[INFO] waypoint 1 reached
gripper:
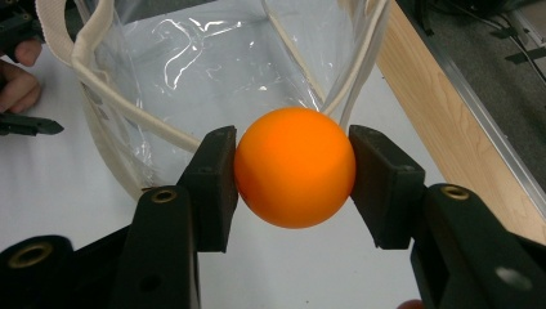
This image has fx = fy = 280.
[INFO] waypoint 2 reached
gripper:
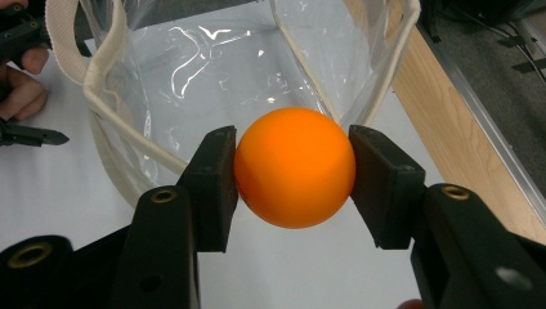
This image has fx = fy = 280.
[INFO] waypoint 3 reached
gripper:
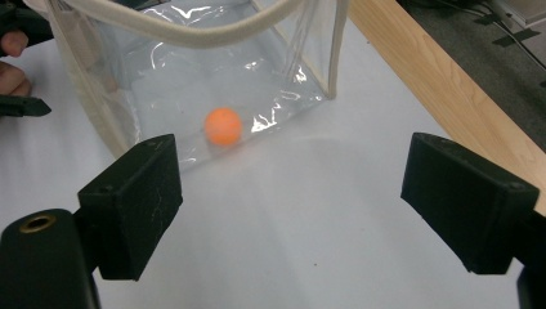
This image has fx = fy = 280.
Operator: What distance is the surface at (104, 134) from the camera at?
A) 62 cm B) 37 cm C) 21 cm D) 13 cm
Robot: C)
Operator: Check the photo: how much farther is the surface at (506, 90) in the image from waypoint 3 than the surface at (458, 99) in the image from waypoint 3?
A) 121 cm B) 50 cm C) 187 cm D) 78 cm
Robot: D)
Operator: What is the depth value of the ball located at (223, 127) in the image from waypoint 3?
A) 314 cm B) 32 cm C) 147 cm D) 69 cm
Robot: B)
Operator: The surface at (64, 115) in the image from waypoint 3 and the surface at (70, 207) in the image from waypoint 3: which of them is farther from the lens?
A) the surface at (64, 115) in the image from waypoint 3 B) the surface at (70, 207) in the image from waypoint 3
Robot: A)
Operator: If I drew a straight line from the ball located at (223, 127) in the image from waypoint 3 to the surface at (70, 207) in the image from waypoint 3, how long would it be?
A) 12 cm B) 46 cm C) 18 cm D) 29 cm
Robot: C)
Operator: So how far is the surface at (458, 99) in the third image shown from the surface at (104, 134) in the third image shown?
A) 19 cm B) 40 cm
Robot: B)
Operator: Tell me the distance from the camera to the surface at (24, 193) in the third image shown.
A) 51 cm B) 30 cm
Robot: B)
